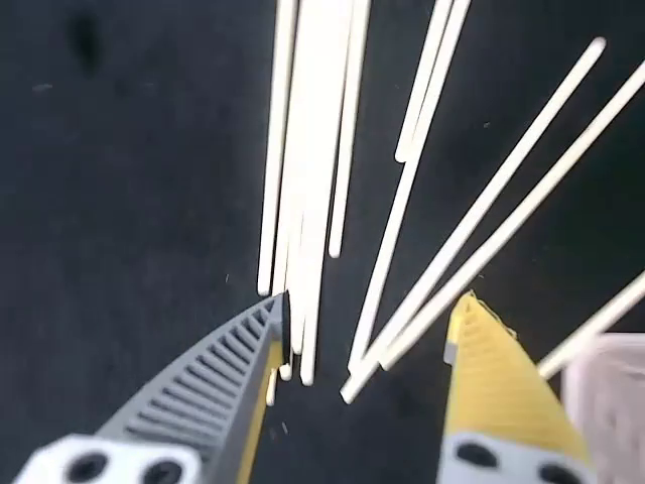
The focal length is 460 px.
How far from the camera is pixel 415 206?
21.2 centimetres

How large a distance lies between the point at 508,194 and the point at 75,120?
8.39 inches

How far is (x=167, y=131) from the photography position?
226 mm

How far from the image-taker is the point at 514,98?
20.2 centimetres

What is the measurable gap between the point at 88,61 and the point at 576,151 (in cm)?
23.4

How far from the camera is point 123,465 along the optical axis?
71 mm

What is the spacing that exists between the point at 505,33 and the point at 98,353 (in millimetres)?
251

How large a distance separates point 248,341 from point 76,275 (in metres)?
0.167

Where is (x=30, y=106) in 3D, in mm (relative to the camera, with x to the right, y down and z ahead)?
(-144, -67, 236)

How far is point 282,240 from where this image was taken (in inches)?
8.56

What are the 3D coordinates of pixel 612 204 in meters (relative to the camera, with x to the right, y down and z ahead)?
(0.131, -0.014, 0.201)

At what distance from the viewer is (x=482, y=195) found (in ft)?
0.682

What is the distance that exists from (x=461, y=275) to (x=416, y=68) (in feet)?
0.315

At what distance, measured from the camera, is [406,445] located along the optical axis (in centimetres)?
22.5

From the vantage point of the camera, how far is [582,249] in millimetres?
204

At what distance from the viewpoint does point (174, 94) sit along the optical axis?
0.735ft

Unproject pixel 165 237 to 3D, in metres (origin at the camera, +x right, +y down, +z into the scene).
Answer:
(-0.073, 0.001, 0.229)

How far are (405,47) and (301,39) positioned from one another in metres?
0.047
